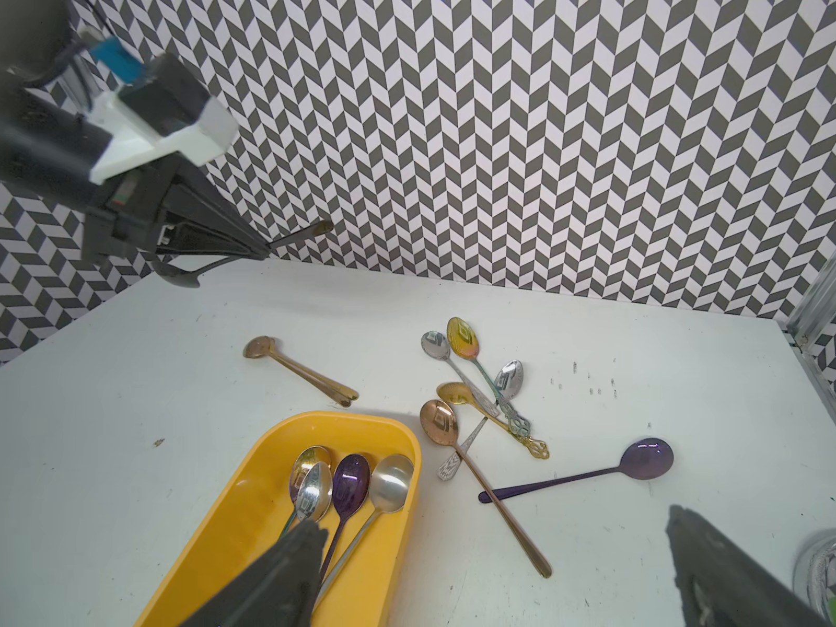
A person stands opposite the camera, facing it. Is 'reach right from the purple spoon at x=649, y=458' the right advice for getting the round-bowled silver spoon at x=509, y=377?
yes
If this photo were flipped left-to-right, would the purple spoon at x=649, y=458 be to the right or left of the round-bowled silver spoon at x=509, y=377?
left
